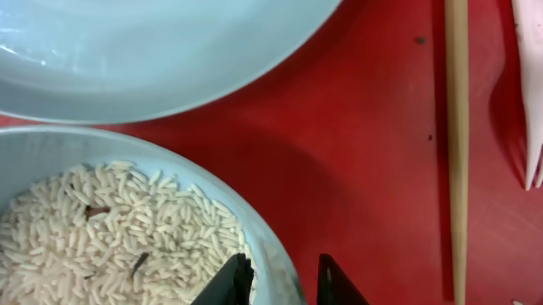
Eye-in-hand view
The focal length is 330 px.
Tell me the distance from the viewpoint to the whitish bowl at <24, 161>.
roughly 0.106 m
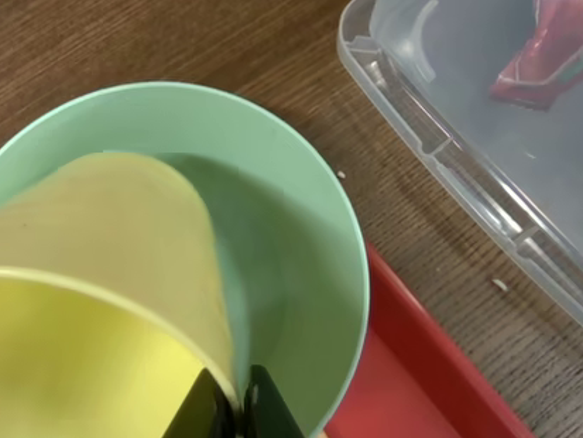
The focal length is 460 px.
Tell me the distance from the viewpoint to the yellow cup at <28, 324>.
roughly 0.116 m
